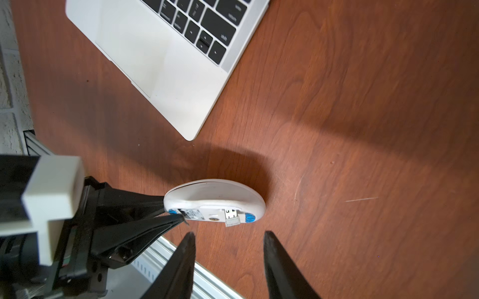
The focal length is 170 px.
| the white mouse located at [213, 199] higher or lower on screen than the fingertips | higher |
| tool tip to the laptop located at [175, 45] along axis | 16.5 cm |
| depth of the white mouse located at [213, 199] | 16.7 cm |
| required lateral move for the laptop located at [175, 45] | left |
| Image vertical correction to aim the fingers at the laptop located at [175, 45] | up |
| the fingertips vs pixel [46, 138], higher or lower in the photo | lower |
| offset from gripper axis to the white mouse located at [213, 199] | 1.9 cm left, 3.1 cm down |
